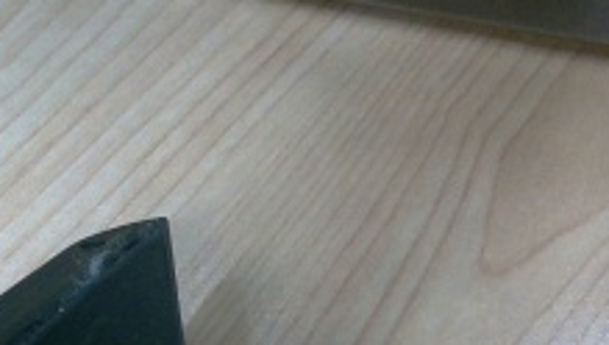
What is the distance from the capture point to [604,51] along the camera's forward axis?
0.115m

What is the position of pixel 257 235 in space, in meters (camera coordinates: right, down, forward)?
(-0.008, 0.011, 0.107)

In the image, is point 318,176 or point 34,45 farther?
point 34,45

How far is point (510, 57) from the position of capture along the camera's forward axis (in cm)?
11.8

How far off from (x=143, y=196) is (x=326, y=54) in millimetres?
44

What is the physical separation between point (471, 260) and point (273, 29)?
0.064 m

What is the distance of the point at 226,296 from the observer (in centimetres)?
10.2

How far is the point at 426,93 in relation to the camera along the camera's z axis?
0.381 feet

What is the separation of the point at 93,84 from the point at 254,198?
0.140 ft

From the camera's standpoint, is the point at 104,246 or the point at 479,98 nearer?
the point at 104,246

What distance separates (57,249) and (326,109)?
0.173ft

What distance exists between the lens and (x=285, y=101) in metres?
0.120

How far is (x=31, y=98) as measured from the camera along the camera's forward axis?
0.129 meters

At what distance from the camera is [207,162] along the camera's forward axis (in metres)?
0.116

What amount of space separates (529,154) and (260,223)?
0.164 feet

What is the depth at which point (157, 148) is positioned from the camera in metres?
0.119

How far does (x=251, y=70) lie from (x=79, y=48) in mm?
36

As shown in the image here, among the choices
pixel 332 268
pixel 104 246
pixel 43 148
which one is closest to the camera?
pixel 104 246

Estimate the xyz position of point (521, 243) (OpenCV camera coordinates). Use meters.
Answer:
(0.037, 0.012, 0.098)

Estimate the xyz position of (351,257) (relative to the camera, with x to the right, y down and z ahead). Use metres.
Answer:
(0.008, 0.014, 0.102)

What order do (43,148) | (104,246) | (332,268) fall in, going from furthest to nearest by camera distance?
(43,148) → (332,268) → (104,246)

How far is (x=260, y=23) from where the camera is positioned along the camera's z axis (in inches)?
5.16

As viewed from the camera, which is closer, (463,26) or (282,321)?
(282,321)
